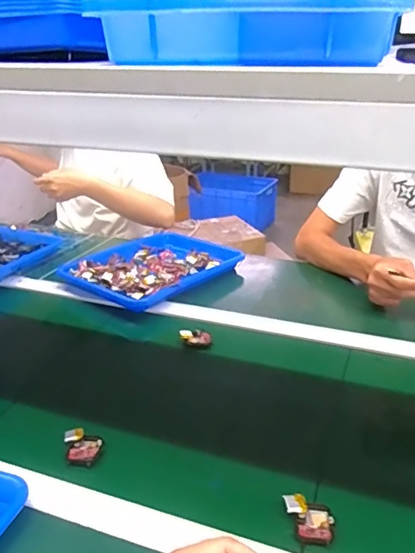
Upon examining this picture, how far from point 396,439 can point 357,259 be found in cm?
45.8

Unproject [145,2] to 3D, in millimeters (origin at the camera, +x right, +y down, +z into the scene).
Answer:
(-40, -178, 340)

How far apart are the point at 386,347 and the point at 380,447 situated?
48.3 centimetres

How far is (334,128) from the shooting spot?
1.035 ft

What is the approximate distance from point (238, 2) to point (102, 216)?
3.502 ft

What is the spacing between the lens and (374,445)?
116.4 cm

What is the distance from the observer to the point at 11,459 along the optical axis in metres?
0.587

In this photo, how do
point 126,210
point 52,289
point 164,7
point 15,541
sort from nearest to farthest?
point 164,7, point 15,541, point 52,289, point 126,210

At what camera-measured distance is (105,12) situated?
0.353 meters

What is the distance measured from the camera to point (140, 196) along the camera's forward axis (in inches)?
48.28

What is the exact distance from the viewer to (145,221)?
126.7 centimetres

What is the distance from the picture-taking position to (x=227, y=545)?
38.5 cm

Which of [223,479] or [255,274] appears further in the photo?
[255,274]

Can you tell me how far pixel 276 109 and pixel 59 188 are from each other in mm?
957

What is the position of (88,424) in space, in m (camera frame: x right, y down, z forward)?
(-0.145, 0.180, 0.613)

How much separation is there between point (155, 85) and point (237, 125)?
0.066 metres

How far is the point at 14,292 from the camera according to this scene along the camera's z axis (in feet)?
3.473

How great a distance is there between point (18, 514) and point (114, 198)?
84.8 centimetres

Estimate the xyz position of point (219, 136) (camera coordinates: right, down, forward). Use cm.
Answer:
(0.8, -9.1, 34.0)

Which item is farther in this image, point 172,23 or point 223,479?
point 223,479

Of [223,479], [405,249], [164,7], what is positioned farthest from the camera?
[405,249]

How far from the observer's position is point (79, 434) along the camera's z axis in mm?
602

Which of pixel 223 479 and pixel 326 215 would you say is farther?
pixel 326 215
